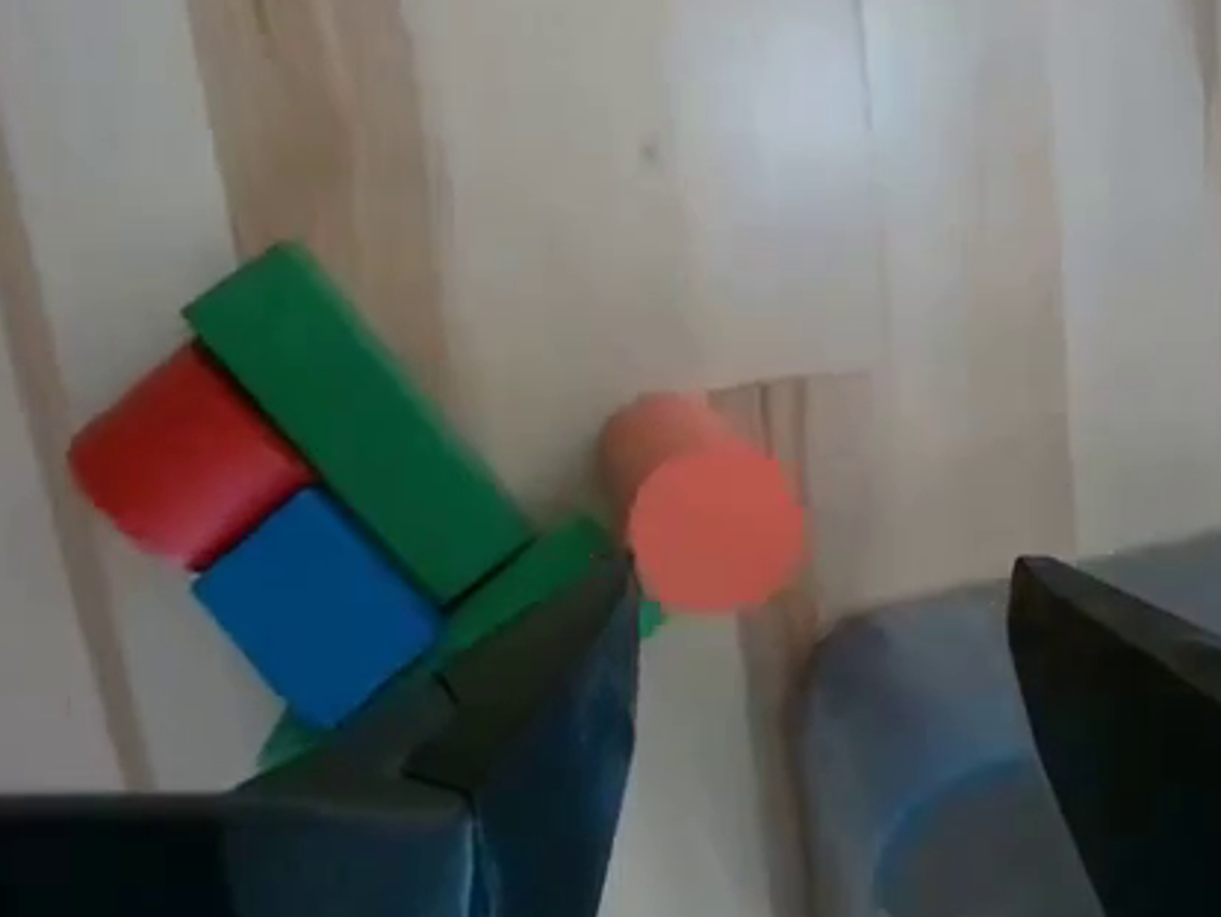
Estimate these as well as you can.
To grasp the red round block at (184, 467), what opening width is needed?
3.1 centimetres

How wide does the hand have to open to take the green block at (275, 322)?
2.3 centimetres

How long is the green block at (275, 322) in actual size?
7.3 centimetres

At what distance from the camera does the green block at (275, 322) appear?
17.8 centimetres

